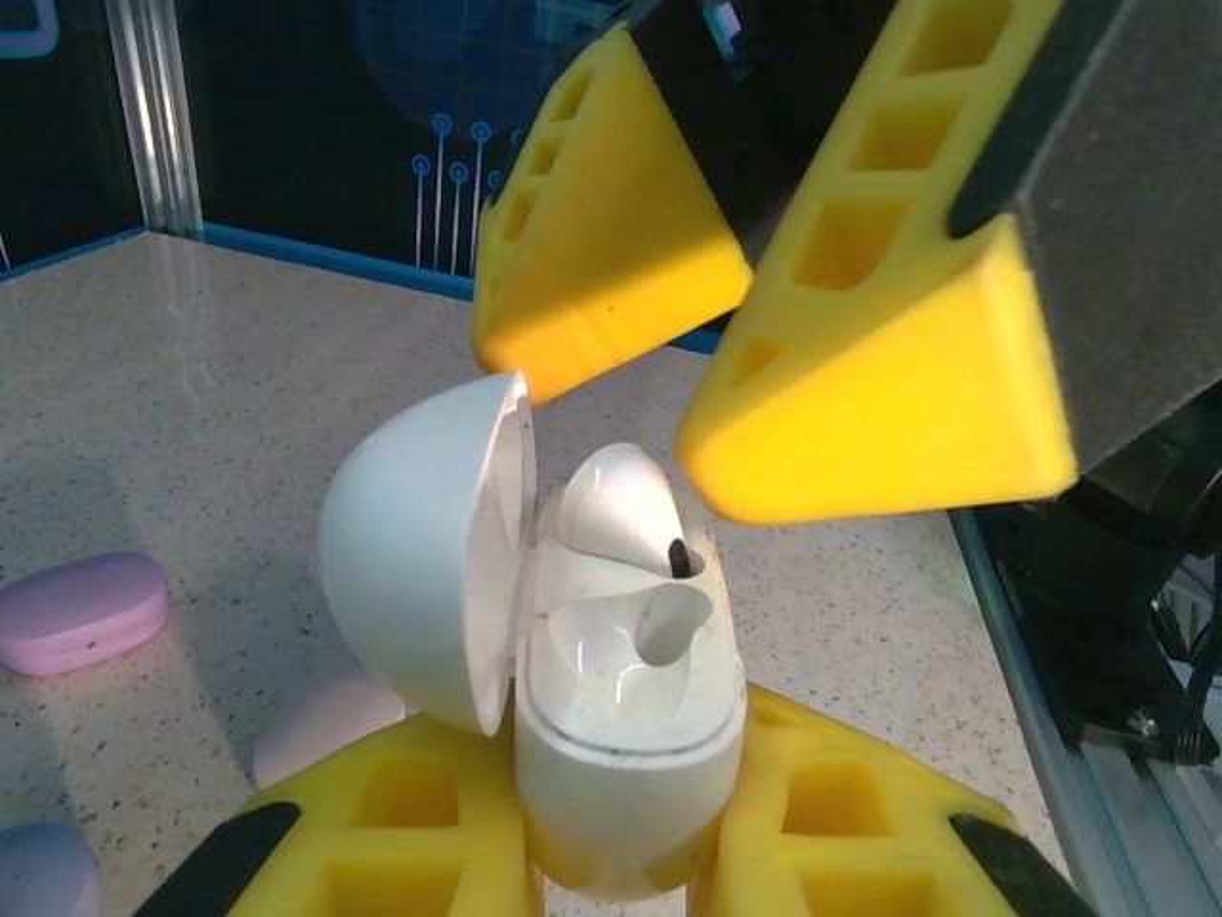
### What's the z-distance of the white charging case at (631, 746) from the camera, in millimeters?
57

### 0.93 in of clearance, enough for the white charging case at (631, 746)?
no

